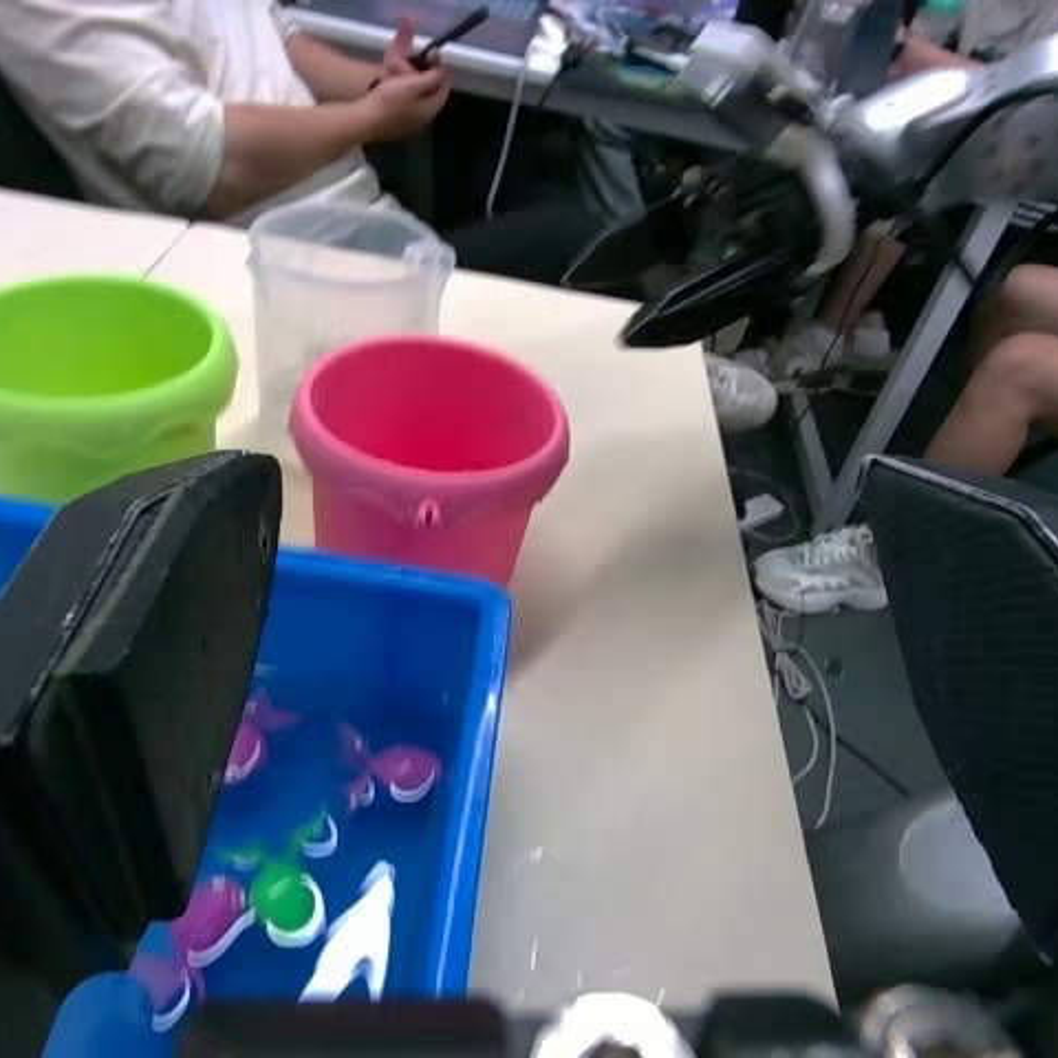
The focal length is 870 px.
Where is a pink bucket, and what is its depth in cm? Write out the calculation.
Pixel: (444, 497)
Edge pixels: (290, 426), (557, 477)
Apparent span = sqrt((557 - 290)**2 + (477 - 426)**2) = 272 px
True span ~ 10.7 cm
Depth = focal length * true span / apparent span = 870 * 10.7 / 272 = 34.2 cm
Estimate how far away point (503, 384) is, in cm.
39.8
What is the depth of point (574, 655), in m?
0.40
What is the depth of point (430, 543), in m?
0.33
